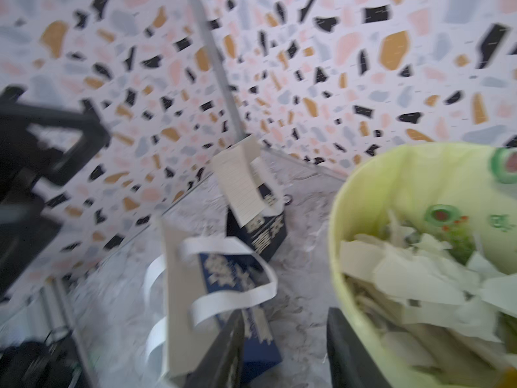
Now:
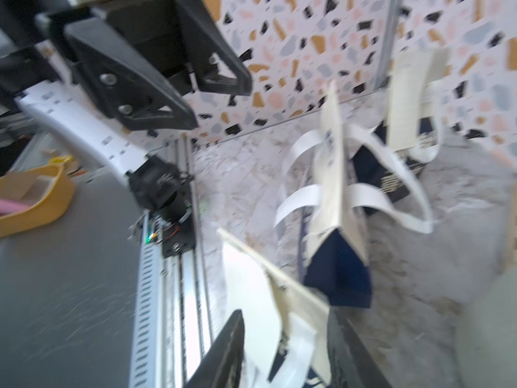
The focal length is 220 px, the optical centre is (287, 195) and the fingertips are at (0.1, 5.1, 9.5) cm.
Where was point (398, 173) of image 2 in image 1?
[245, 252]
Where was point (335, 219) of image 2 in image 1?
[165, 365]
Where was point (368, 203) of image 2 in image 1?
[206, 315]
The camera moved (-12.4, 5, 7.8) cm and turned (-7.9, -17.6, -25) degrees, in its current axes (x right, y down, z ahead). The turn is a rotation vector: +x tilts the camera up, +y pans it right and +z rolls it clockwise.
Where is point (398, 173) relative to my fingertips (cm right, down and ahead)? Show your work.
Match in image 1: (245, 252)
Lens distortion: small
Without the rotation = (245, 252) rotated by (7.9, 17.6, 25) degrees = (299, 213)
Parallax in x = 299 − 398 = -99 px
Pixels from centre = 299 − 287 = 12 px
Depth = (focal length × move right − pixels from centre × move ahead) ÷ parallax = (220 × (-12.4) − 12 × 7.8) ÷ (-99) = (-2728 − 93.6) ÷ (-99) = -2821.6 ÷ (-99) = 28.5 cm
Right of the camera ≈ 14.4 cm
Down from the camera ≈ -2.7 cm
From the fingertips = (right, down, depth) − fingertips = (14.4, -2.7, 28.5) − (0.1, 5.1, 9.5) = (14.3, -7.8, 19.0) cm
Would closing now pinch that exact spot? no
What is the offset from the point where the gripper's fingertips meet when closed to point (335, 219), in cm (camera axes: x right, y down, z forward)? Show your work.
Match in image 1: (165, 365)
Lens distortion: small
Without the rotation = (165, 365) rotated by (7.9, 17.6, 25) degrees = (205, 264)
Parallax in x = 205 − 335 = -130 px
Pixels from centre = 205 − 287 = -82 px
Depth = (focal length × move right − pixels from centre × move ahead) ÷ parallax = (220 × (-12.4) − (-82) × 7.8) ÷ (-130) = (-2728 − (-639.6)) ÷ (-130) = -2088.4 ÷ (-130) = 16.1 cm
Right of the camera ≈ 3.5 cm
Down from the camera ≈ 1.6 cm
From the fingertips = (right, down, depth) − fingertips = (3.5, 1.6, 16.1) − (0.1, 5.1, 9.5) = (3.4, -3.5, 6.6) cm
Would closing now pinch that exact spot? no
